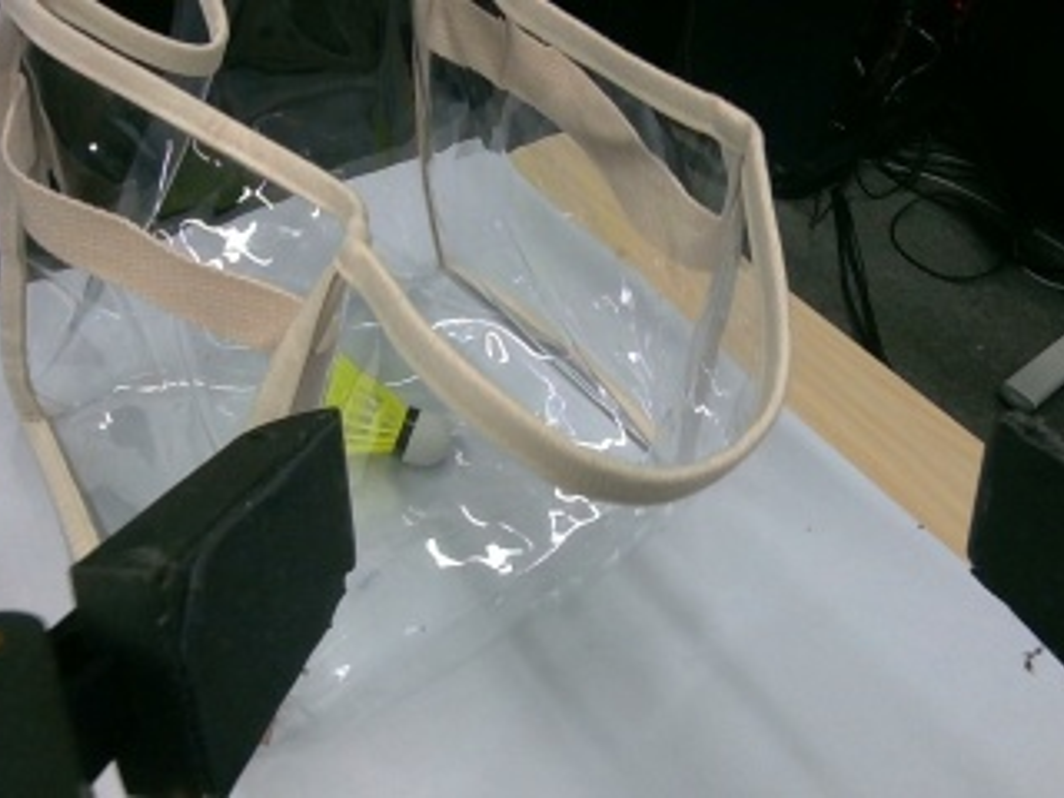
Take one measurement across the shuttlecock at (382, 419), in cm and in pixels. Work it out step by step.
Actual span ≈ 3.2 cm
Edges: (361, 453), (397, 396)
Span in the image = √((397 − 361)² + (453 − 396)²) = 67 px
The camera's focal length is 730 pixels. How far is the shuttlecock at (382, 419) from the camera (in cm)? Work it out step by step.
Depth = focal length × actual span / span in the image = 730 × 3.2 / 67 = 34.9 cm
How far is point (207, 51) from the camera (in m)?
0.237
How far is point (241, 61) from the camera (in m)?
0.325
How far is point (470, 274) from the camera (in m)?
0.429
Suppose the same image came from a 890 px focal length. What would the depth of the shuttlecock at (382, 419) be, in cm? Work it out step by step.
Depth = focal length × actual span / span in the image = 890 × 3.2 / 67 = 42.5 cm
